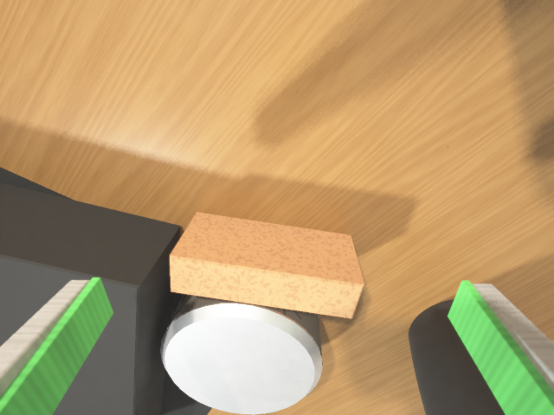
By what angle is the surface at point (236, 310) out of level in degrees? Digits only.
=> 45
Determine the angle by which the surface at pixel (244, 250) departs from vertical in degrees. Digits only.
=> 0
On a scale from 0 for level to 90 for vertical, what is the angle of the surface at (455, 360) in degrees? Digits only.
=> 86
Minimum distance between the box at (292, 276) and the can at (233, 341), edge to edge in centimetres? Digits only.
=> 0.7
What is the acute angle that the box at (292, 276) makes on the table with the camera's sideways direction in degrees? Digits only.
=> 8
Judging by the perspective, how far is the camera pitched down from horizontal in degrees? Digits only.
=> 62
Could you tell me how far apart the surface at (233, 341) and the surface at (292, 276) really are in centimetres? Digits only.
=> 5.2
